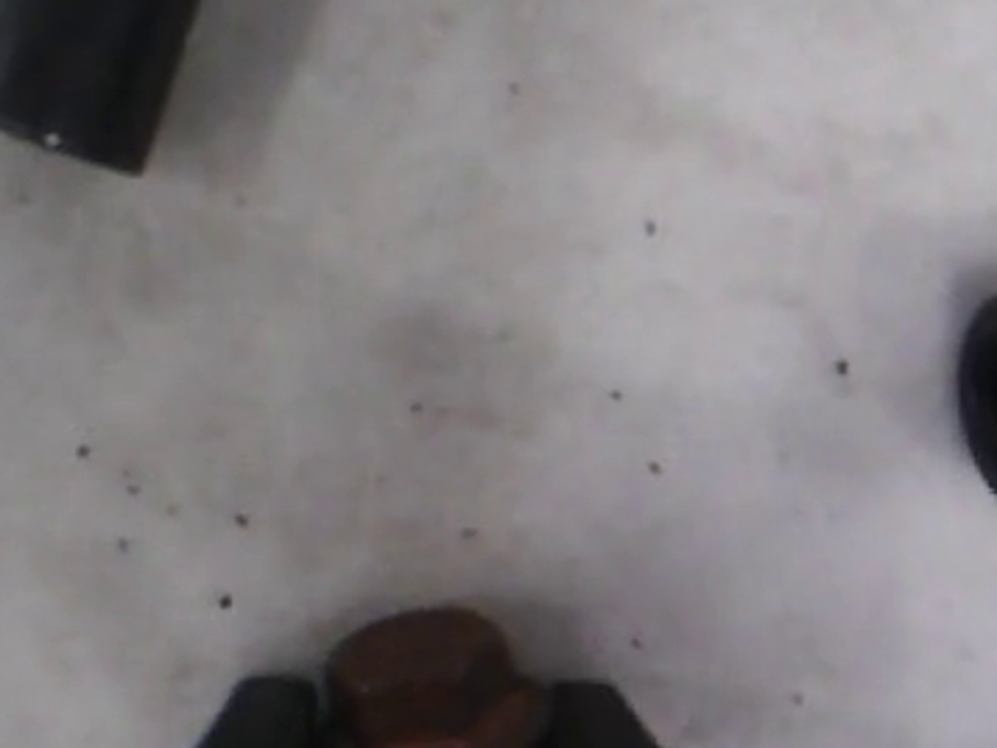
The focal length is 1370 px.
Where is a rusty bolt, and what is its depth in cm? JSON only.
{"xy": [437, 710], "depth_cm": 10.6}
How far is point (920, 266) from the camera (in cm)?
11.6
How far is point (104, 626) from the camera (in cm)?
11.7
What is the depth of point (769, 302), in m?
0.116
